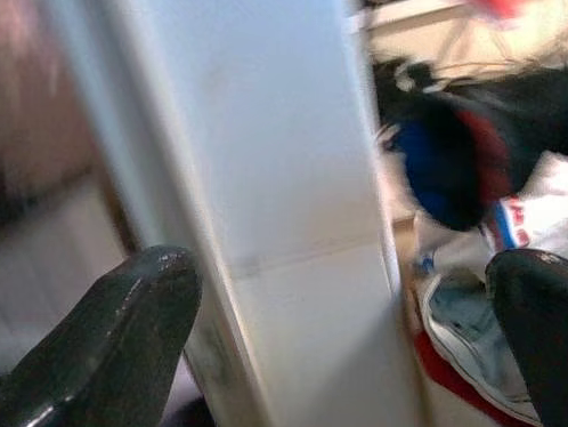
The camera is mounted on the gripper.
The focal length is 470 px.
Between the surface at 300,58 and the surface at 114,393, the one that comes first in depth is the surface at 114,393.
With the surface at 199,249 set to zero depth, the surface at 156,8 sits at -5.8 cm.
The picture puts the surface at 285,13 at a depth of 29.7 cm.
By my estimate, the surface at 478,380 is 30.6 cm from the camera.
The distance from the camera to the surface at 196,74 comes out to 30.5 cm.
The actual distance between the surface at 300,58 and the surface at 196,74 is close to 6.9 cm.
